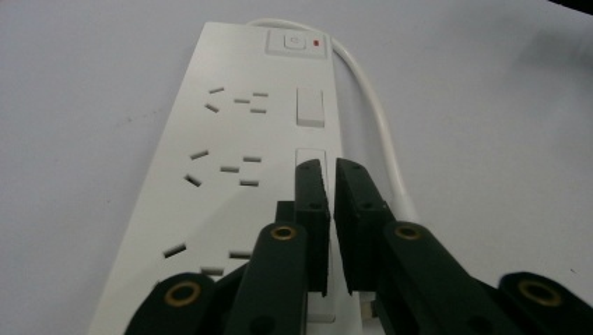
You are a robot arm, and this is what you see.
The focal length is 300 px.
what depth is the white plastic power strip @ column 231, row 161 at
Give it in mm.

134 mm

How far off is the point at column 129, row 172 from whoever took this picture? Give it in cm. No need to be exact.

15 cm

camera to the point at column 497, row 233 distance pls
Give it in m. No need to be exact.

0.15 m

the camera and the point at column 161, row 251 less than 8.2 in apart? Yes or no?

yes

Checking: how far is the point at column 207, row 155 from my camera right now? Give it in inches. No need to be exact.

5 in

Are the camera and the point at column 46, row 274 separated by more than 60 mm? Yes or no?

yes

